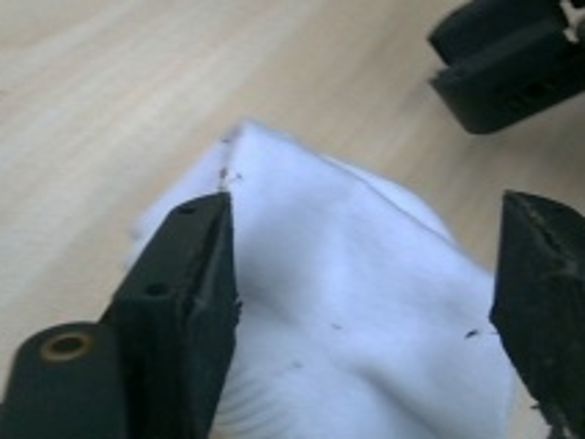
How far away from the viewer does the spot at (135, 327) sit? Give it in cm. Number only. 7.2
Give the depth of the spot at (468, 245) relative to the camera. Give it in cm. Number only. 20.8
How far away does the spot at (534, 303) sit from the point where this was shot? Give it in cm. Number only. 8.5
